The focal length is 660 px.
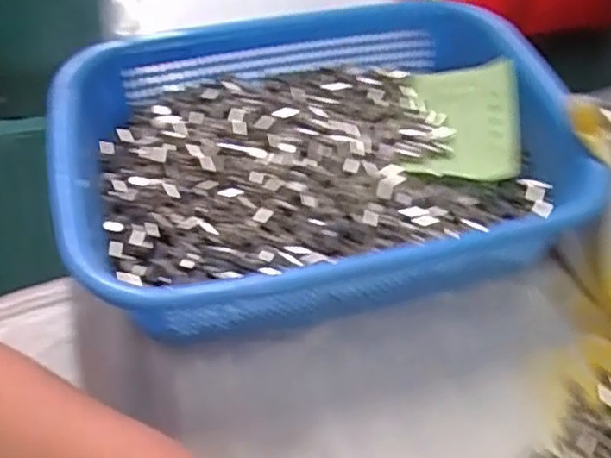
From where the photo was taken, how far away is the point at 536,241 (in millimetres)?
344

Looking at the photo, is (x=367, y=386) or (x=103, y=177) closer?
(x=367, y=386)

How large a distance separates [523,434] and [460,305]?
0.079m

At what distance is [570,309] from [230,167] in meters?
0.210

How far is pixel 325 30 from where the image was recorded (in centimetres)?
44.4

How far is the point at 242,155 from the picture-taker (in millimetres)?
386

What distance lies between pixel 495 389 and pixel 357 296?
0.285 feet

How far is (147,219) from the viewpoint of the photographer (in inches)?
14.36

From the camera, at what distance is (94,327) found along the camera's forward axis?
1.186ft

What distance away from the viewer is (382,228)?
0.356 meters

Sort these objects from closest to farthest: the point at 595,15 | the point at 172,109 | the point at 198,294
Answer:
1. the point at 198,294
2. the point at 172,109
3. the point at 595,15

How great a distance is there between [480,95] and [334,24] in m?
0.109

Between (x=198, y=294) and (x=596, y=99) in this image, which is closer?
(x=198, y=294)

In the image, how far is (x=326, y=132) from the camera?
39.8cm

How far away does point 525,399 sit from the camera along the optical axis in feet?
1.096

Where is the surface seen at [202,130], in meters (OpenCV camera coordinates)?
(-0.063, -0.060, 0.408)

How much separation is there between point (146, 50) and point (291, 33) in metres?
0.092

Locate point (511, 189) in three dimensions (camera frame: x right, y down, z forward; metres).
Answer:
(0.121, -0.023, 0.386)

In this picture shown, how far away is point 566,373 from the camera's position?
1.130 ft

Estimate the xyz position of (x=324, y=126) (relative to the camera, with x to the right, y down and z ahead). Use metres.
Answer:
(0.012, -0.062, 0.402)

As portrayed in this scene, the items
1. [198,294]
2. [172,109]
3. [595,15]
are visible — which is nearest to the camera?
[198,294]

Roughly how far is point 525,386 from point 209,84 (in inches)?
10.51
